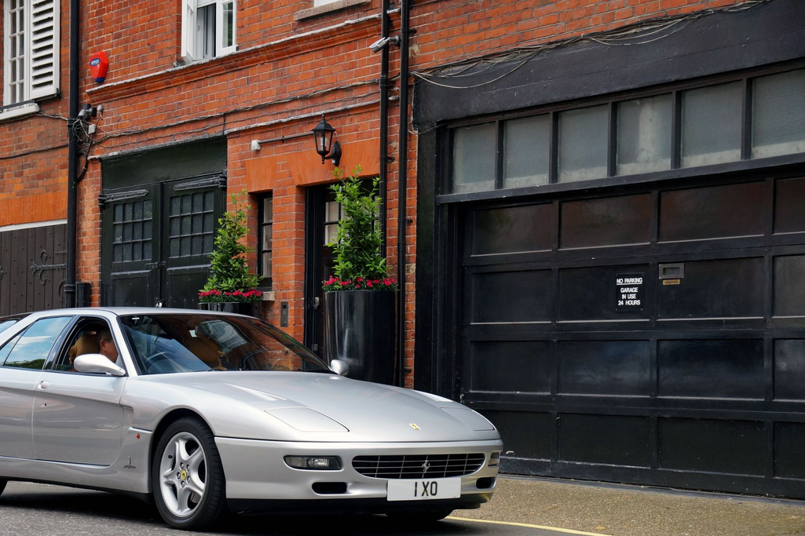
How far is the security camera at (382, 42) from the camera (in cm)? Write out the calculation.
Opposite edges: (369, 47), (399, 37)
Real span ≈ 30.3 cm
Apparent span = √((399 - 369)² + (47 - 37)²) = 32 px
Focal length ≈ 1280 px
Distance from the camera = focal length · real span / apparent span = 1280 · 30.3 / 32 = 1212.0 cm
